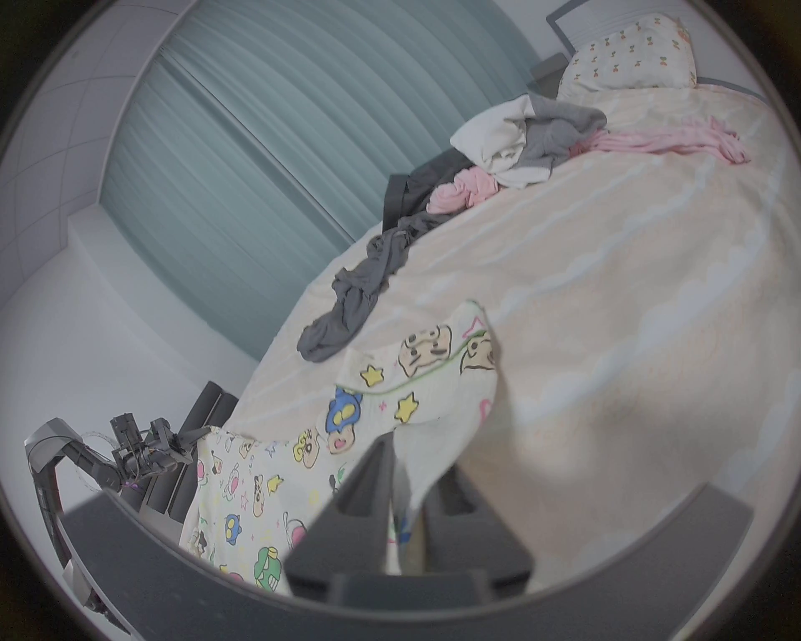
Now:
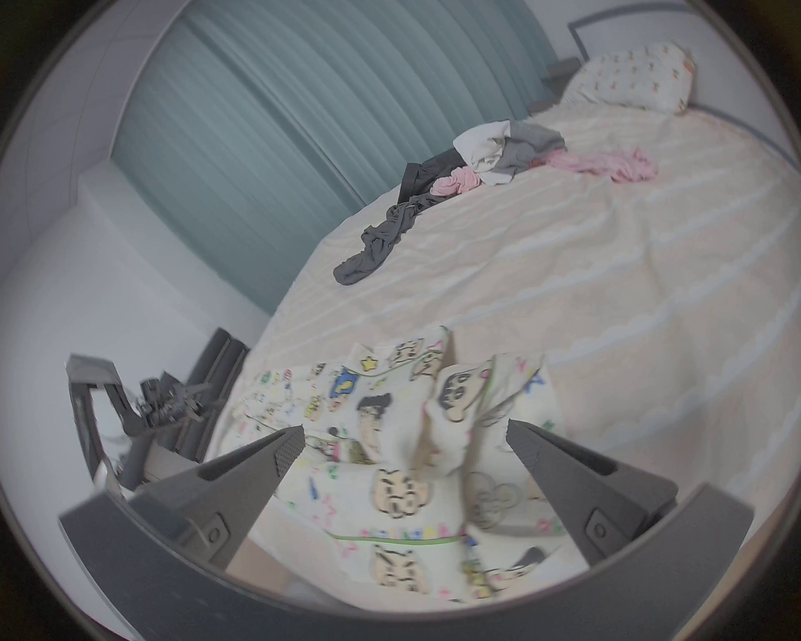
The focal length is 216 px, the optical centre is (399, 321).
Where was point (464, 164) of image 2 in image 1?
[472, 165]
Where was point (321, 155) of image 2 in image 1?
[302, 192]
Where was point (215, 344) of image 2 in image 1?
[206, 399]
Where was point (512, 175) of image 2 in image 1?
[550, 169]
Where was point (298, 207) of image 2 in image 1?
[284, 249]
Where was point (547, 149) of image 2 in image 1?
[589, 128]
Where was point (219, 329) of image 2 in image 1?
[210, 383]
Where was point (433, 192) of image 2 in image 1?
[431, 209]
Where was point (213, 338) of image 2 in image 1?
[204, 392]
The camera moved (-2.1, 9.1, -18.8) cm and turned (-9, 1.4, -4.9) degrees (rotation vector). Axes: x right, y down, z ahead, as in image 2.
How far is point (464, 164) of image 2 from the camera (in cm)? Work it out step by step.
Same point in image 1: (472, 165)
Lens distortion: too large to triangulate
Estimated depth: about 47.7 cm
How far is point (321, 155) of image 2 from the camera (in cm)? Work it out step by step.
Same point in image 1: (302, 192)
Lens distortion: too large to triangulate
Estimated depth: about 117.8 cm
